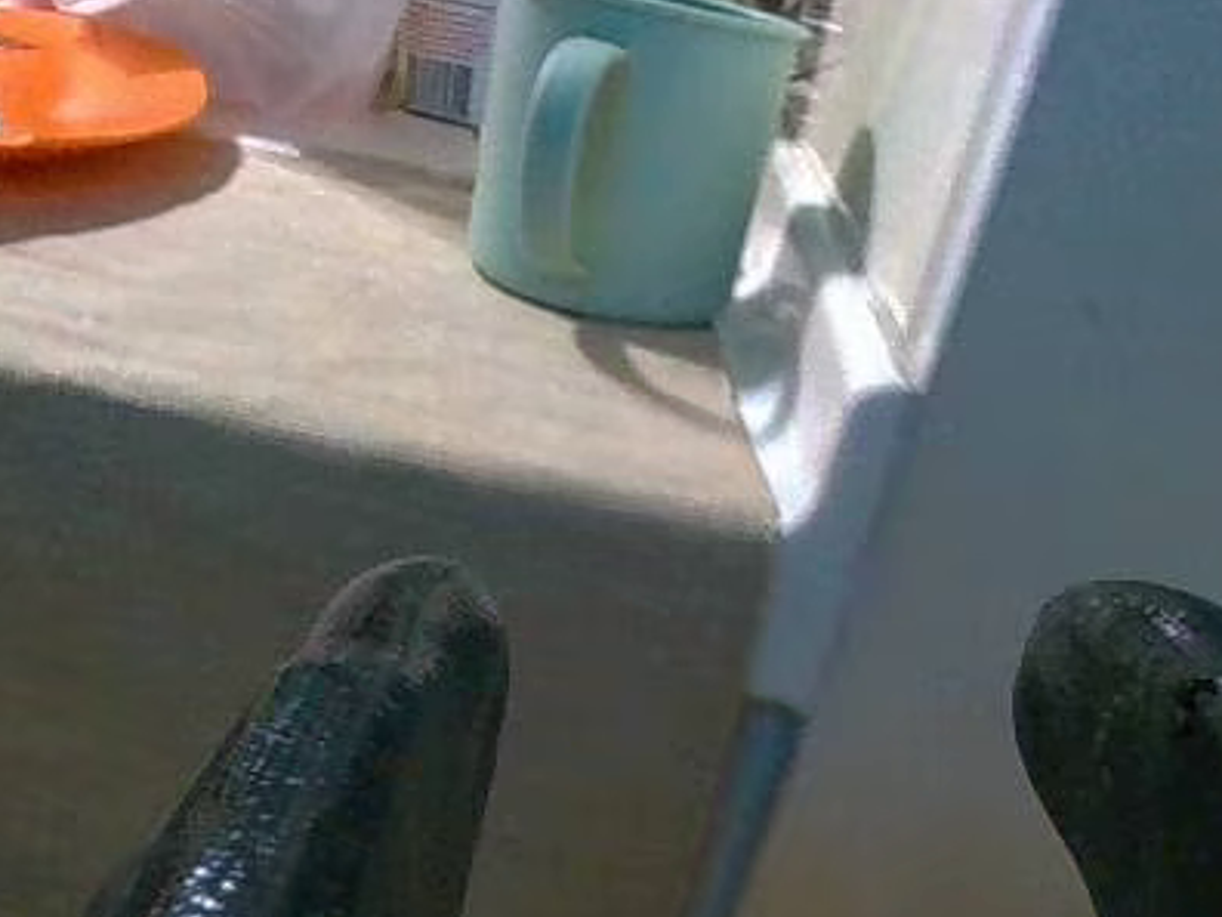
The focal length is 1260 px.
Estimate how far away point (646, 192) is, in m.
0.31
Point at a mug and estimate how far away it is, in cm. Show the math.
Location: (606, 140)
Edge pixels: (479, 119), (759, 182)
Size in the image = √((759 − 479)² + (182 − 119)²) = 287 px
Actual size ≈ 7.4 cm
Depth = focal length × actual size ÷ size in the image = 1260 × 7.4 ÷ 287 = 32.5 cm
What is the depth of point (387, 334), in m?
0.29
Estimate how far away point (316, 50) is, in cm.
44.8
